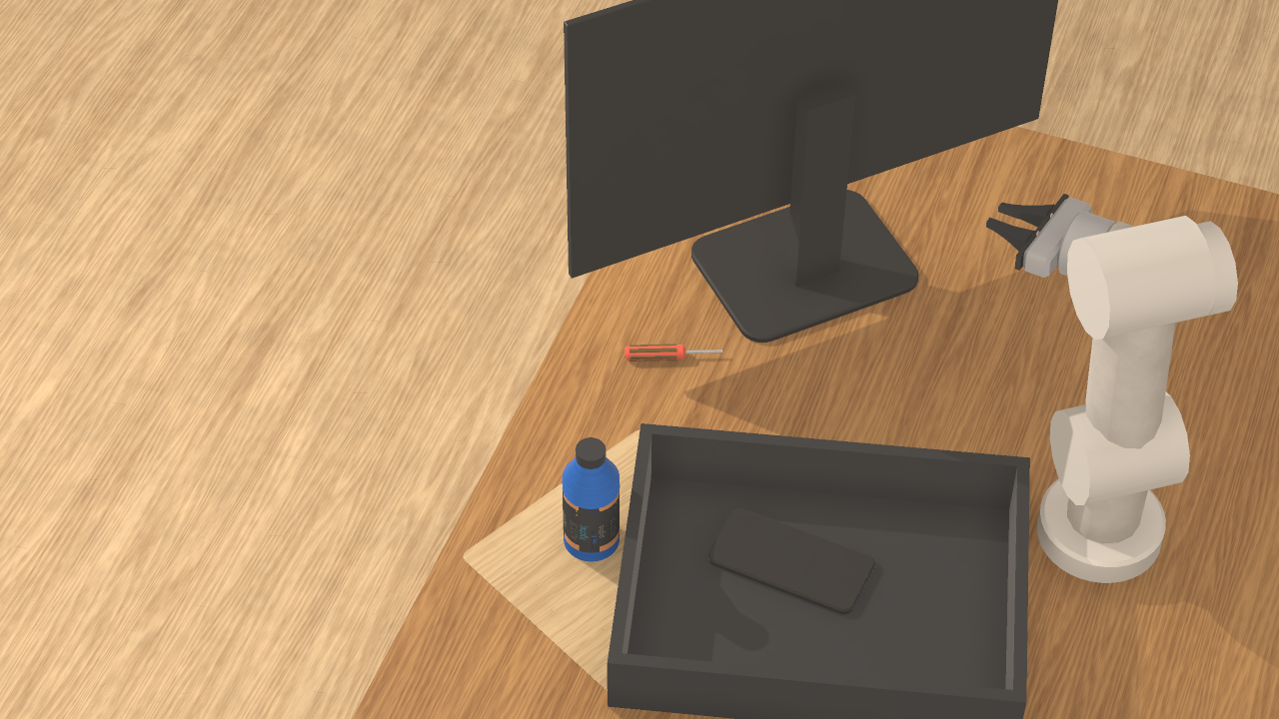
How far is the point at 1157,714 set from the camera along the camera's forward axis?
8.460 ft

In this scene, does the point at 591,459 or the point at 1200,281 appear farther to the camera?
the point at 591,459

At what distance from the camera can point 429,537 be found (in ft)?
12.14

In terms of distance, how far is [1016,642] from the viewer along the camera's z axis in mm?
2542

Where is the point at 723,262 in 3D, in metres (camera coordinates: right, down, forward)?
(0.095, -0.109, 2.959)

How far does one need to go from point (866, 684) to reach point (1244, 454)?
553 millimetres

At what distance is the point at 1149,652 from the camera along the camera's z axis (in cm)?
262.7

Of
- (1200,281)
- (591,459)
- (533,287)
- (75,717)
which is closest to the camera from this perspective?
(1200,281)

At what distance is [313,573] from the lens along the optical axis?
3658 millimetres

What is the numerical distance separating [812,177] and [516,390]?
1.15m

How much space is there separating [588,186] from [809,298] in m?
0.35

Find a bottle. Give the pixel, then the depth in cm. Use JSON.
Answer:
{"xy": [591, 502], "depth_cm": 262.1}

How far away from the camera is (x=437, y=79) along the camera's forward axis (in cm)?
431.8

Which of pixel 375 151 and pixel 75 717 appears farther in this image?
pixel 375 151

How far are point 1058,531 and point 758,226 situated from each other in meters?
0.54

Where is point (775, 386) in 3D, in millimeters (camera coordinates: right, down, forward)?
(148, 30, 2852)

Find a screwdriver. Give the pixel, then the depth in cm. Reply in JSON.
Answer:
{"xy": [659, 353], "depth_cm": 286.4}

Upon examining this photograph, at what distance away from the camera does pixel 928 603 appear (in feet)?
8.73

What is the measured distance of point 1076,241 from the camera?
2.46 metres
